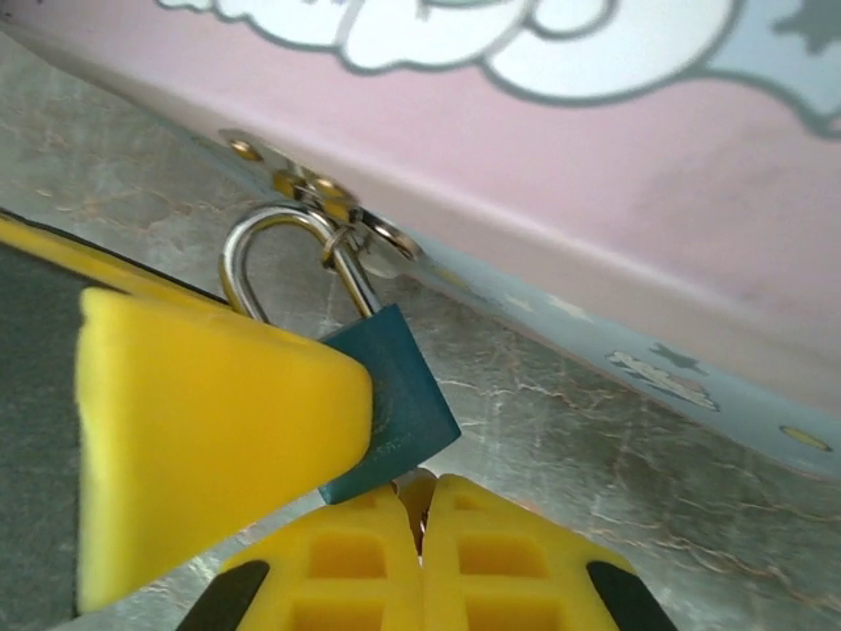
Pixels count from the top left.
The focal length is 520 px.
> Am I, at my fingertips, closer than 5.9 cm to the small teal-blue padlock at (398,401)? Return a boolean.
true
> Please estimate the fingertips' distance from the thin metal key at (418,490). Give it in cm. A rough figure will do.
approximately 1 cm
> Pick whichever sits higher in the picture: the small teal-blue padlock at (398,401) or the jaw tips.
the small teal-blue padlock at (398,401)
